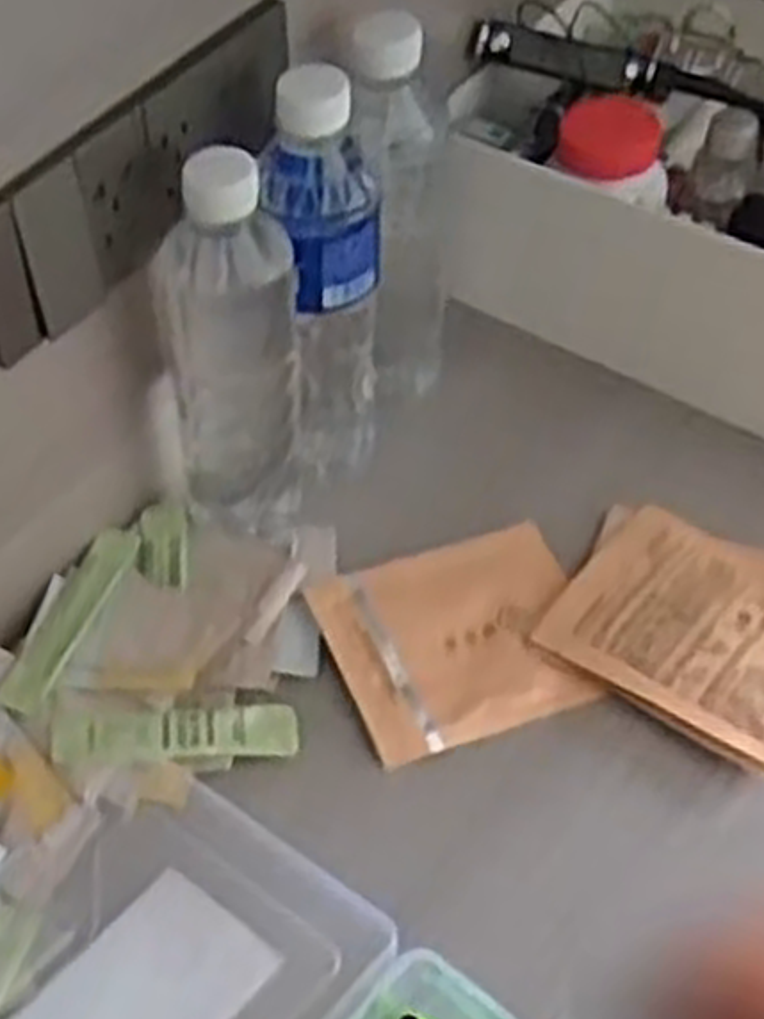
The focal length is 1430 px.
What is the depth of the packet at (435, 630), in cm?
69.3
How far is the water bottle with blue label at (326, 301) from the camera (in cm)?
69.4
